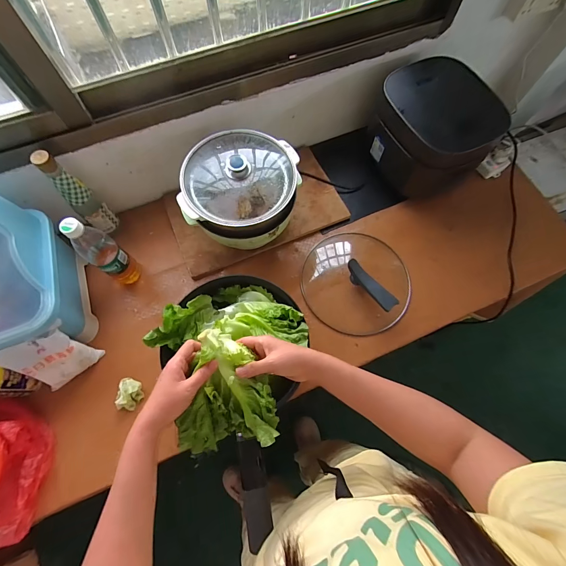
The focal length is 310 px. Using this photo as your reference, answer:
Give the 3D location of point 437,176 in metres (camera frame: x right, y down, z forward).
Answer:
(0.358, -0.246, 0.707)

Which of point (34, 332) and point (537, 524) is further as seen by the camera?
point (34, 332)

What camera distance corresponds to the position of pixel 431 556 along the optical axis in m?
0.223

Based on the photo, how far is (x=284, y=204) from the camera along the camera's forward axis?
61.8 centimetres

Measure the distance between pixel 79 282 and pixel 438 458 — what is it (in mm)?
778

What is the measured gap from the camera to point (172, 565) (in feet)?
3.744

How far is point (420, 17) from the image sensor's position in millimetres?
708

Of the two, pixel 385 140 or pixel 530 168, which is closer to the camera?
pixel 385 140

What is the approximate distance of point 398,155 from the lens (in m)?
0.733

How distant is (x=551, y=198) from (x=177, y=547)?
5.708 feet

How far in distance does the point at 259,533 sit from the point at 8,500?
1.605ft

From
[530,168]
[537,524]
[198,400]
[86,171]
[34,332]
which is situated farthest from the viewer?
[530,168]

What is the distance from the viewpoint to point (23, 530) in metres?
0.554

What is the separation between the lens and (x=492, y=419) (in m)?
1.548

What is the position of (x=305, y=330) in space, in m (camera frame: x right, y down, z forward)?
(0.043, 0.089, 0.571)

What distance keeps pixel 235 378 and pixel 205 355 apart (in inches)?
2.09

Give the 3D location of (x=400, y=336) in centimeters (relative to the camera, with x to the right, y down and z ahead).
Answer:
(27.0, 12.4, 70.6)

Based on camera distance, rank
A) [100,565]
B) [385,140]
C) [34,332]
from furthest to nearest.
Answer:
1. [385,140]
2. [34,332]
3. [100,565]

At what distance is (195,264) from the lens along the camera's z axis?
0.742 metres

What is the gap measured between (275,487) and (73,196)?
114.8 cm

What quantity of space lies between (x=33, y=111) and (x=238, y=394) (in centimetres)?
62.2

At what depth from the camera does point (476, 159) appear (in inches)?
27.87
